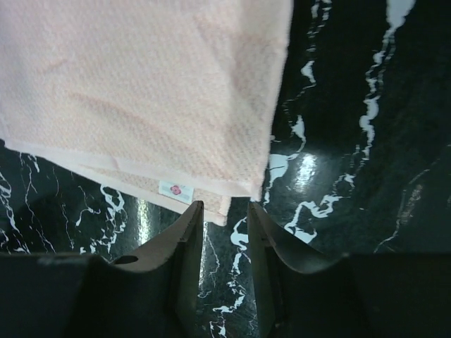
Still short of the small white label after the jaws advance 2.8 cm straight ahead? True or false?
True
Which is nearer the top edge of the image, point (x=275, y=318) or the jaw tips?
The jaw tips are nearer the top of the image than point (x=275, y=318).
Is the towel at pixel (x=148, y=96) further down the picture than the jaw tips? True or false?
False.
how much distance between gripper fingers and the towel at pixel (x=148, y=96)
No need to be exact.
Around 10 cm, I'd say.
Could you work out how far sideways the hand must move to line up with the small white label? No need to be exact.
4 cm left, more or less.
